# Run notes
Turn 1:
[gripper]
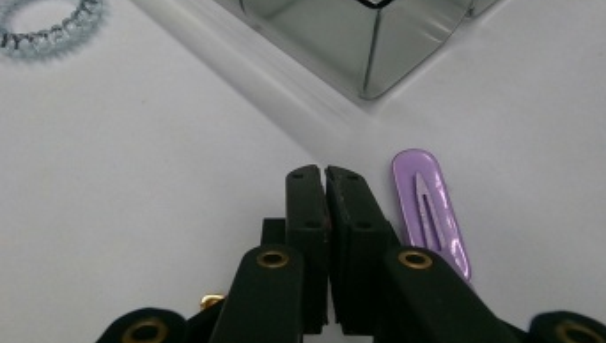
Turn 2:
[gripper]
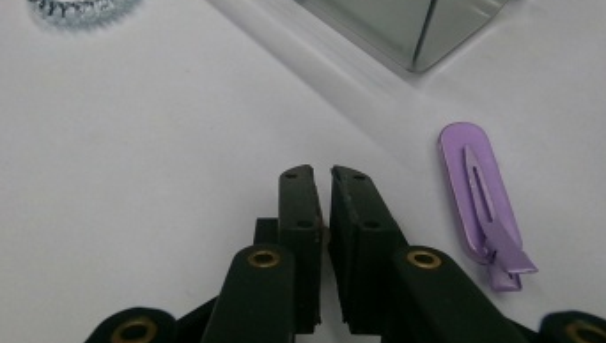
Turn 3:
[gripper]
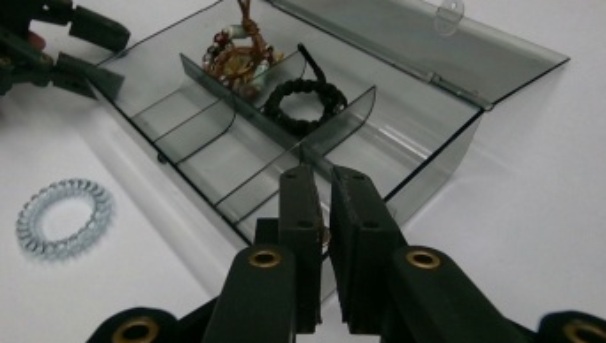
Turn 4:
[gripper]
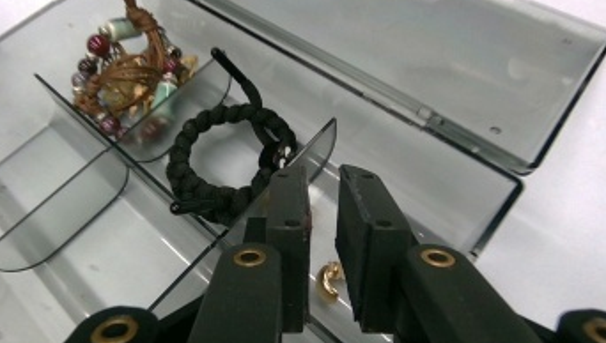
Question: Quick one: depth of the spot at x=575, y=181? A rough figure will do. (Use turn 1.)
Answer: It's roughly 12 centimetres from the lens.

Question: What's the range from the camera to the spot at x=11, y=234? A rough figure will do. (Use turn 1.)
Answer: I'd say 12 centimetres.

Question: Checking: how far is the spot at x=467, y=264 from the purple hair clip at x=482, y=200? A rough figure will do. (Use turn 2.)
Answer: Just about 2 centimetres.

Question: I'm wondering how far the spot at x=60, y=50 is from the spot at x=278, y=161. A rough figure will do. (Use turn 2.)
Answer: 10 centimetres

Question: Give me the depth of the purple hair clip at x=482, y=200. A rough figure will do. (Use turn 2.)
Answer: About 11 centimetres.

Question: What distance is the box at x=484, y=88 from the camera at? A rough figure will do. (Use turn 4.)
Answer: Around 17 centimetres.

